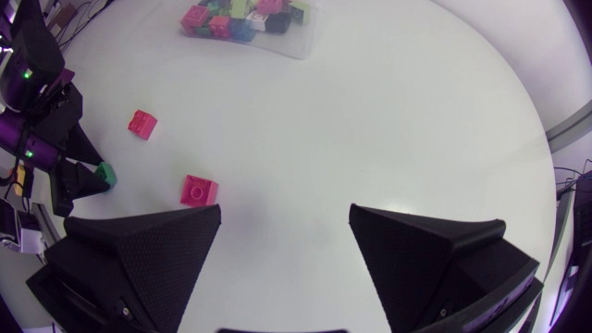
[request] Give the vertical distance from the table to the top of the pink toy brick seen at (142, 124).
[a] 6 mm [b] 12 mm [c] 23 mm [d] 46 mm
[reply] c
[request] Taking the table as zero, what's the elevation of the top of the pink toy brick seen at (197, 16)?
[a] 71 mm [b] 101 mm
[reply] a
